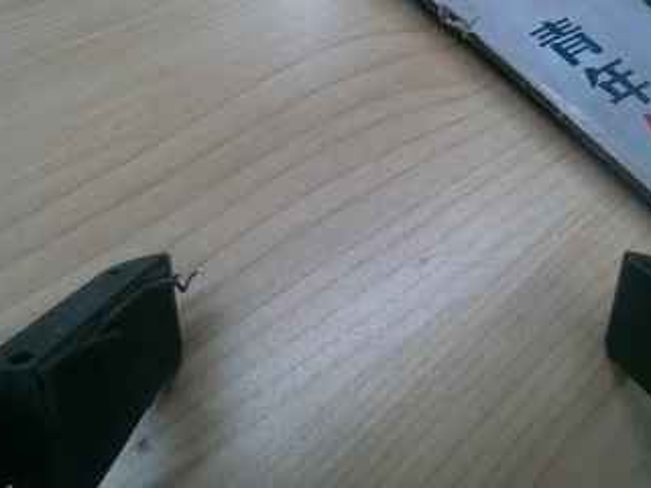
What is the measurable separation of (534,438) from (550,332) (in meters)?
0.023

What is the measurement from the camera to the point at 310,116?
0.410 ft

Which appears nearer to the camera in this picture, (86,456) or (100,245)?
(86,456)

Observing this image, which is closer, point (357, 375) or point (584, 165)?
point (357, 375)

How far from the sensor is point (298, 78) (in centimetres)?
13.2

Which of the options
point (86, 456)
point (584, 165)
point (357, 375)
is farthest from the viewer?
point (584, 165)

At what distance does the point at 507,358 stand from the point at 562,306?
19 mm

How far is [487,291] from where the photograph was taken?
0.100 meters

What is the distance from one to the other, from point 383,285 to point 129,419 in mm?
57

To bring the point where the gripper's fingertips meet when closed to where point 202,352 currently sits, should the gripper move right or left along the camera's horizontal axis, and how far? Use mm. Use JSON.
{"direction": "left", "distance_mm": 42}

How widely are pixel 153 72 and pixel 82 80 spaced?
2.1 cm

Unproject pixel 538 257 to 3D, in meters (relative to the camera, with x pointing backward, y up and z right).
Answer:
(-0.103, -0.003, 0.051)

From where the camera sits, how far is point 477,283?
101 millimetres

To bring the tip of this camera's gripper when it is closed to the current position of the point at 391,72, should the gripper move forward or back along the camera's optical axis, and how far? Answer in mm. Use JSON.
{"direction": "forward", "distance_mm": 18}

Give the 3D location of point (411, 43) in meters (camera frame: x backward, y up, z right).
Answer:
(-0.136, 0.063, 0.027)

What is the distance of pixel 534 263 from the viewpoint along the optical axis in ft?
0.336

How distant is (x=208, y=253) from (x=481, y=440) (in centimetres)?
7.3

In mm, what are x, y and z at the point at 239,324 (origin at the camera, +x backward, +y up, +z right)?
(-100, -18, -19)

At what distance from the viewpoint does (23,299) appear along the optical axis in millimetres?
105

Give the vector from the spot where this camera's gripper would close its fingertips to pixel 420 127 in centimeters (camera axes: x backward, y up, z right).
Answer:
(-0.9, 4.0, 1.1)

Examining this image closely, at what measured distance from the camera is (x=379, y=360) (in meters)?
0.095

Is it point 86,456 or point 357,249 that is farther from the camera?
point 357,249

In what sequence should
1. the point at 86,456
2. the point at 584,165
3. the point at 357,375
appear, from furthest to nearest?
the point at 584,165 → the point at 357,375 → the point at 86,456

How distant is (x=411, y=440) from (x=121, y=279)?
0.205 ft

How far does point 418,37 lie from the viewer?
0.451 feet

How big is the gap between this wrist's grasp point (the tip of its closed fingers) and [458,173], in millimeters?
33

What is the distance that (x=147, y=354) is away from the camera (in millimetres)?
75
